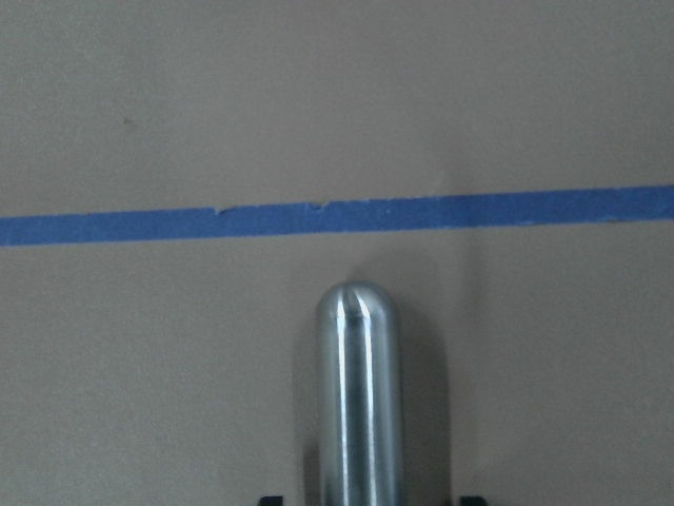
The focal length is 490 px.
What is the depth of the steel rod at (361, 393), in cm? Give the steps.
Actual size ≈ 2.3 cm
Edge pixels: (321, 395), (400, 393)
Size in pixels = √((400 - 321)² + (395 - 393)²) = 79 px
Depth = focal length × actual size / size in pixels = 490 × 2.3 / 79 = 14.3 cm
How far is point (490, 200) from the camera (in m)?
0.147
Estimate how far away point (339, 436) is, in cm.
14.0
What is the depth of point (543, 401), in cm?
14.9
